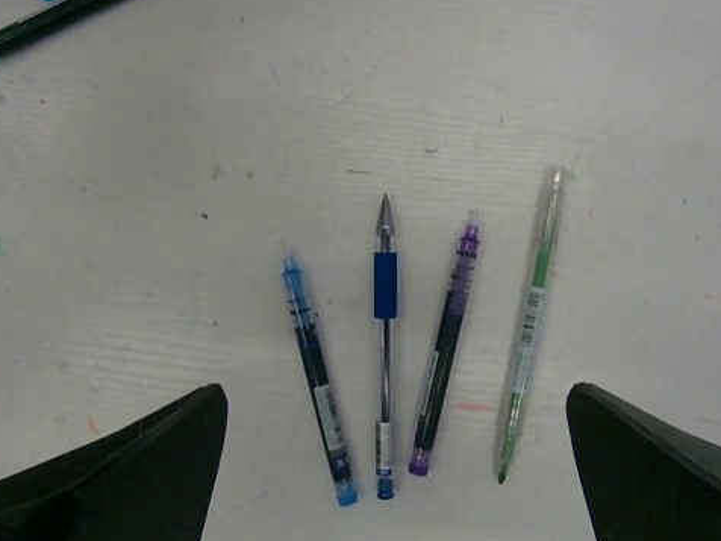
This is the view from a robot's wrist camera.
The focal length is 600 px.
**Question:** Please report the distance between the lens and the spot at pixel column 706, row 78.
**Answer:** Close to 10.1 in.

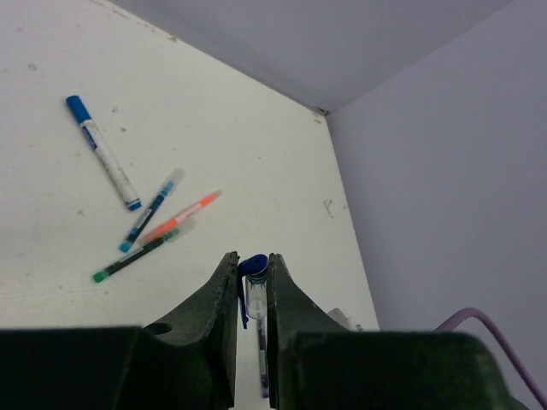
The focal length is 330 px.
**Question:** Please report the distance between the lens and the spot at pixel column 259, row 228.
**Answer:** Close to 21.2 in.

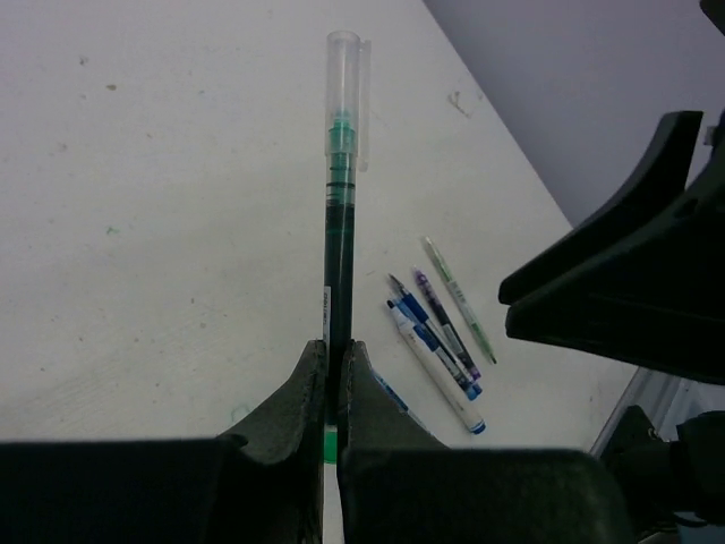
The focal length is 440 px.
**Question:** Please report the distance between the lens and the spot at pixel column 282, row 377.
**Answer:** Close to 12.4 in.

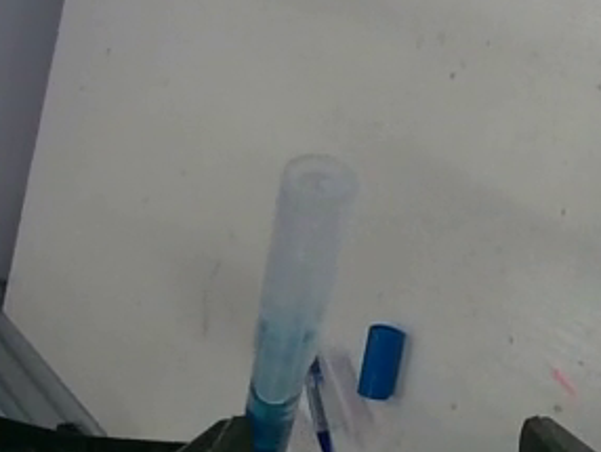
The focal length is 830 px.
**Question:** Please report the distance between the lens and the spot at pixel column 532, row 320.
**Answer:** Close to 12.2 in.

